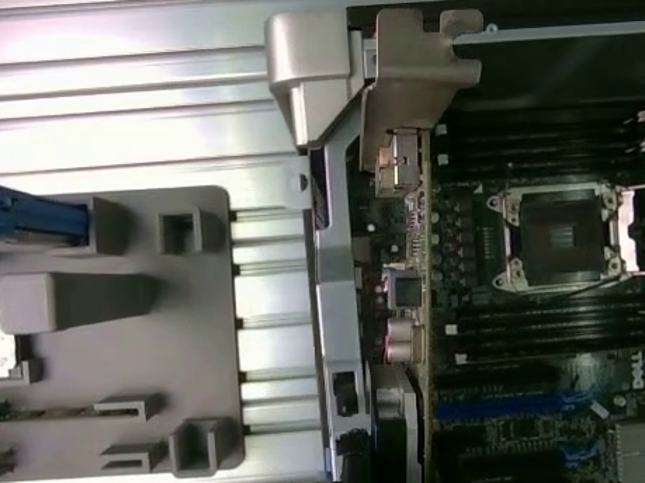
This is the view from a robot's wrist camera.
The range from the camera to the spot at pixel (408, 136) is 15.1 centimeters.
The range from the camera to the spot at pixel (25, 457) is 41.0 centimeters.
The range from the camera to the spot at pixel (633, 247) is 36.4 centimeters.
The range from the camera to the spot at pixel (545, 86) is 33.9 centimeters.
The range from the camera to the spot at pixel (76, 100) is 43.0 centimeters.
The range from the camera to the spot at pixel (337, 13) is 24.6 centimeters.
